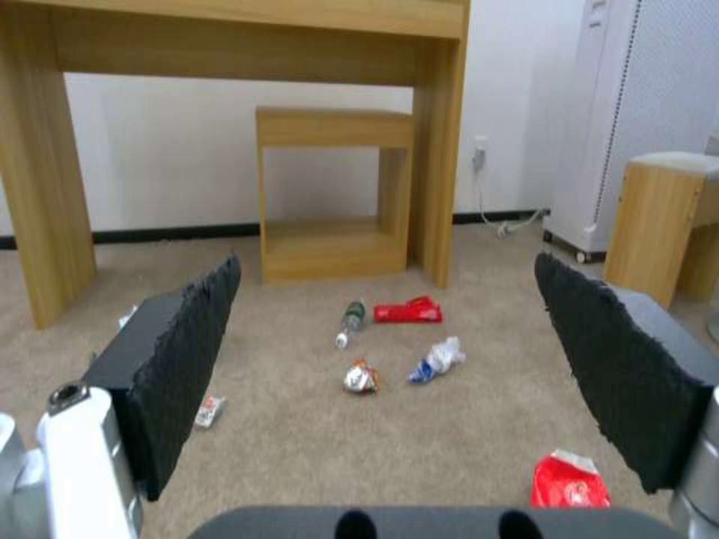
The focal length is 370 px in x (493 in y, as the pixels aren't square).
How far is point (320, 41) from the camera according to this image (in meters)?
1.391

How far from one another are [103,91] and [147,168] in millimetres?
276

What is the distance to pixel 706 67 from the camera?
149.5cm

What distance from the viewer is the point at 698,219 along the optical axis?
1179mm

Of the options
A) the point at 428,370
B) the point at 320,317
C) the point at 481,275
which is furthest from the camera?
the point at 481,275

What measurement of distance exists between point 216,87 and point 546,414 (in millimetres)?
1597

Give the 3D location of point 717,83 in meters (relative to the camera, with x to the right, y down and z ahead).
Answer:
(1.524, -0.598, 1.526)

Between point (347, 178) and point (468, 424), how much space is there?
121.7cm

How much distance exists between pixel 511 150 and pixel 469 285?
3.048 feet

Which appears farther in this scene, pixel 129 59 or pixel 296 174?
pixel 296 174

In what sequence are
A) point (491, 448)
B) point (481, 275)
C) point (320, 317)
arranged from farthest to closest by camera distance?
1. point (481, 275)
2. point (320, 317)
3. point (491, 448)

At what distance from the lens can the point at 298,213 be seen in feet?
5.959

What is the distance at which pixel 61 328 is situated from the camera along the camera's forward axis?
1086 millimetres

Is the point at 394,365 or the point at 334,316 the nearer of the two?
the point at 394,365

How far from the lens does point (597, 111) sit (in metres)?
1.545

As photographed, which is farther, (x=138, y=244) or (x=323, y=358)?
(x=138, y=244)

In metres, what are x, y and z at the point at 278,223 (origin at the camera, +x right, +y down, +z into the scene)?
(-0.388, -0.162, 1.681)

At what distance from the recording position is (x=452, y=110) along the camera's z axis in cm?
124.0

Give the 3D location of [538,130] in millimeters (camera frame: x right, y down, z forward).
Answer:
(1022, -600, 2050)

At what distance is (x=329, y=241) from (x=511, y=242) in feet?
3.236

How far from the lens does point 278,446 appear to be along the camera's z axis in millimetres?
768

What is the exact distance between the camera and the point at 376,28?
1.129m

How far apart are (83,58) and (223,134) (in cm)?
54.5
